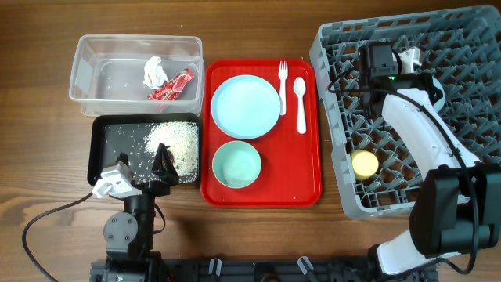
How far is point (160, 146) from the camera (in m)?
0.721
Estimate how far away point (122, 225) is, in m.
0.590
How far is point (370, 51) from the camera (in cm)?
67.0
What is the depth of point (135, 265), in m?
0.637
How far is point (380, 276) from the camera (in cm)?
67.8
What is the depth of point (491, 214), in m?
0.448
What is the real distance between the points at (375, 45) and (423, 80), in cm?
12.7
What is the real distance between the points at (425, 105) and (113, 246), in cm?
54.1
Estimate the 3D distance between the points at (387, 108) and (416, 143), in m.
0.090
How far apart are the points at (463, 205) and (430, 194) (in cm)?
7.8
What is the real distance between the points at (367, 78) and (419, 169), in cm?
23.8
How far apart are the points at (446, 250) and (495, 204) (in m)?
0.082
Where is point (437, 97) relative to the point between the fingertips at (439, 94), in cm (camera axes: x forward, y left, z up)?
-1.4, 1.1, -0.9
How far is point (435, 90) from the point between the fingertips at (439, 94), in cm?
2.2
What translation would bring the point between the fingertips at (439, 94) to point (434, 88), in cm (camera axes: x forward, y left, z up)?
-1.5, 1.8, 1.0
